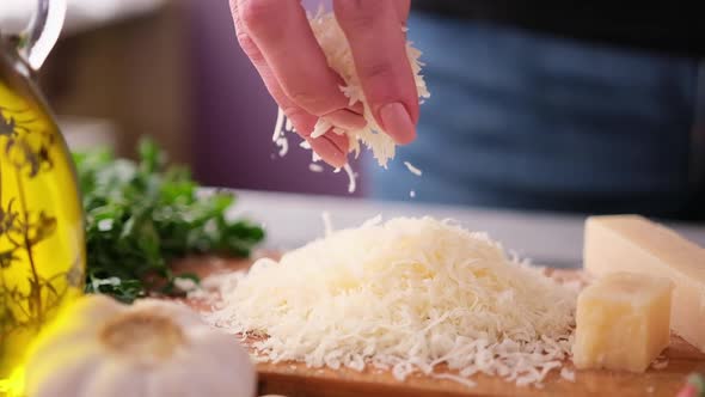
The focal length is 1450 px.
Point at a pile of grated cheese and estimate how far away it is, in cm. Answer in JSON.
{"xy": [402, 304], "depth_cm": 57.9}
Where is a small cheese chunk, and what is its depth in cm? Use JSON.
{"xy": [623, 322], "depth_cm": 55.2}
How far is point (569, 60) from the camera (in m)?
0.904
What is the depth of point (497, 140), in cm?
92.9
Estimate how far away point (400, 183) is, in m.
0.950
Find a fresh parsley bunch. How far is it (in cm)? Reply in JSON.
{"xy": [151, 221], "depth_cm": 70.9}
